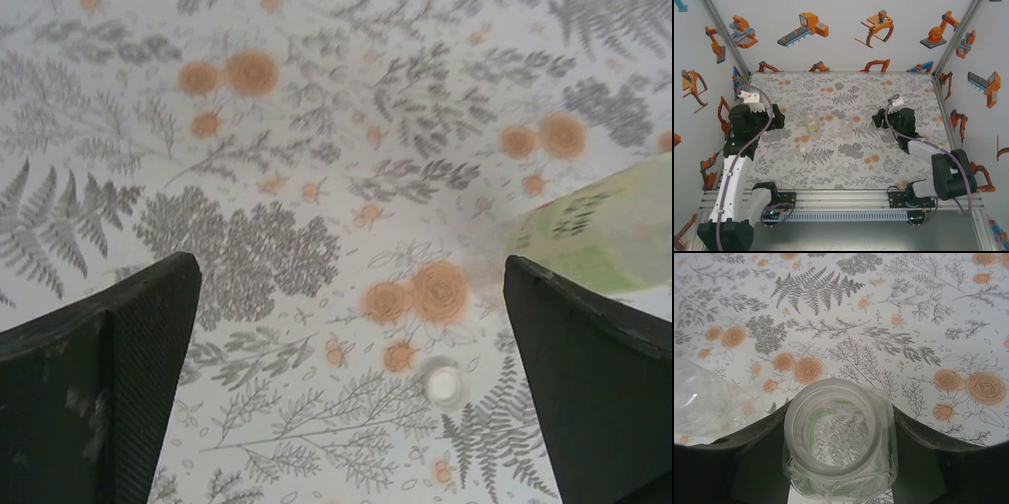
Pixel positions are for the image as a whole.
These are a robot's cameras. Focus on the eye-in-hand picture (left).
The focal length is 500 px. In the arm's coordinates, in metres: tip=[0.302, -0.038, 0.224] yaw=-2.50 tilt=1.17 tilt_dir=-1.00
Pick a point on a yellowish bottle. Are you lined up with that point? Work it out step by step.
Yellowish bottle: at (628, 233)
Where the gripper would land if it went straight down: (306, 315)
Error right in the picture ≈ 0.123 m
Error up in the picture ≈ 0.022 m
Picture right, in the arm's axes = (cos(yaw), sin(yaw)) = (cos(-2.50), sin(-2.50)) = (-0.801, -0.598)
Picture up, in the arm's axes = (-sin(yaw), cos(yaw)) = (0.598, -0.801)
Move = error right * picture right + error up * picture up = 0.123 * (-0.801, -0.598) + 0.022 * (0.598, -0.801) = (-0.085, -0.091) m
Target = tip + move = (0.302, -0.038) + (-0.085, -0.091) = (0.217, -0.129) m
Length of the move = sqrt((-0.085)^2 + (-0.091)^2) = 0.125 m
Lined up (within 0.02 m)? 0.125 >= 0.02, so no
